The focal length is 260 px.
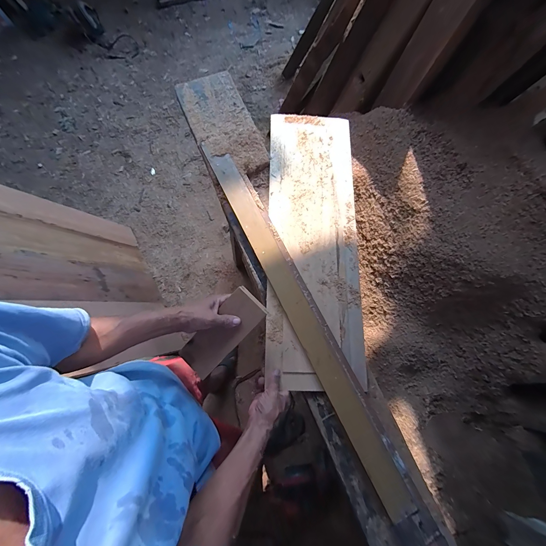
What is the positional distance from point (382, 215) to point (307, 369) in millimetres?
592

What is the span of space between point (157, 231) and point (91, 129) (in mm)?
876

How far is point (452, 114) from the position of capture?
0.818 meters

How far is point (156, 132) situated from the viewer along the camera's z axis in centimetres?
171.2

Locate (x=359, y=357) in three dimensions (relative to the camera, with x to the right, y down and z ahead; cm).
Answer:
(21.3, 20.7, 64.0)

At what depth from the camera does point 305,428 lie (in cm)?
117.2

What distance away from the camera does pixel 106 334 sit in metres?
0.450

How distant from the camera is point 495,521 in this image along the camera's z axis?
0.871 m

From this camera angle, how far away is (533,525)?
2.633 feet

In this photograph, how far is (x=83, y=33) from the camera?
1.799m

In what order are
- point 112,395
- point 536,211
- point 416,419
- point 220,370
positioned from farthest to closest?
point 220,370 > point 416,419 > point 536,211 > point 112,395

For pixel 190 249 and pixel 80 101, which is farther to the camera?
pixel 80 101

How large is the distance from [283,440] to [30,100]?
8.355 feet

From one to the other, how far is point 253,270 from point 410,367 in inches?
27.29

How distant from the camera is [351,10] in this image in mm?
958

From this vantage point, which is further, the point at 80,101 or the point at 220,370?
the point at 80,101

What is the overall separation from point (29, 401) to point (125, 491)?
0.422ft

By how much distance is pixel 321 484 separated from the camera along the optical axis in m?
1.051

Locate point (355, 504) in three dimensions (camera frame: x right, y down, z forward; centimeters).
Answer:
(18.4, 51.2, 57.8)

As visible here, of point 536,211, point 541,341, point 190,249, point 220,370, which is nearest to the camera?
point 536,211

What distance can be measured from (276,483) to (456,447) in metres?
0.721

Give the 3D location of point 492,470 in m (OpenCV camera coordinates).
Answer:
(0.768, 0.693, 0.915)

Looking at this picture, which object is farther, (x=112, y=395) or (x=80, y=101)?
(x=80, y=101)
